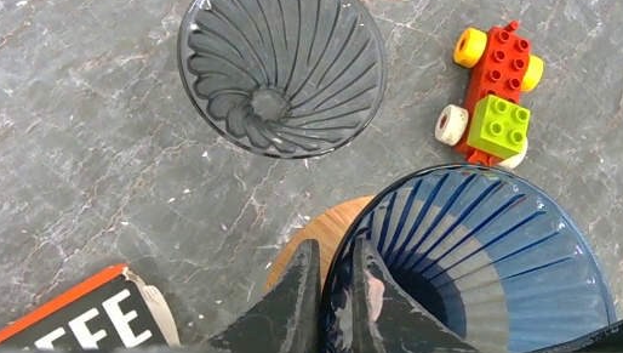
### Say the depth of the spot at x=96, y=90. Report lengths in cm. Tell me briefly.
Relative to the camera, the spot at x=96, y=90 sits at a depth of 33.4 cm.

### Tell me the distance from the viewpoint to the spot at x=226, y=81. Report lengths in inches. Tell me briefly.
In camera coordinates, the spot at x=226, y=81 has a depth of 11.7 in.

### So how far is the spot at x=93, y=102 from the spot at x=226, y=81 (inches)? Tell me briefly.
The distance from the spot at x=93, y=102 to the spot at x=226, y=81 is 3.7 in.

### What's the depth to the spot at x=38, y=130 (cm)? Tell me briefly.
The estimated depth of the spot at x=38, y=130 from the camera is 32.2 cm.

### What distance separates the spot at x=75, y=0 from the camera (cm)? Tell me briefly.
Measured from the camera, the spot at x=75, y=0 is 34.3 cm away.

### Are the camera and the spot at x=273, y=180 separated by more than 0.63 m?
no

